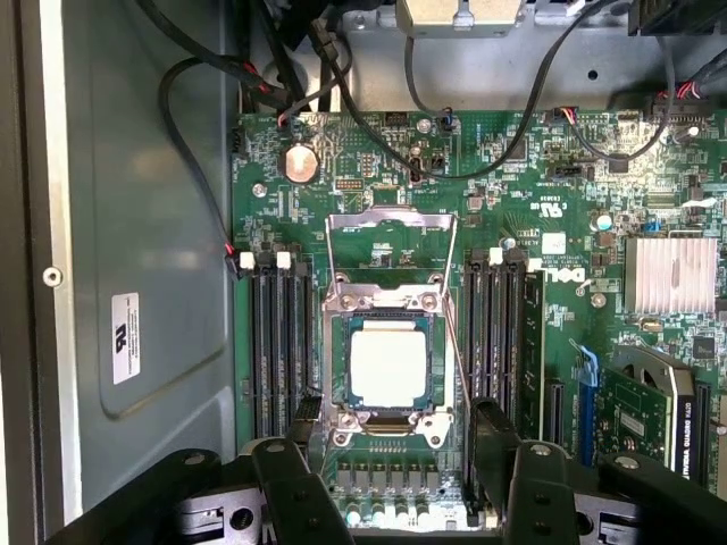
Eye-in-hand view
range to the cpu at 389,367 (cm):
25.4
straight-line distance the cpu at 389,367 to the socket at 341,301 (cm):
4.6
the socket at 341,301 depth (cm):
25.4
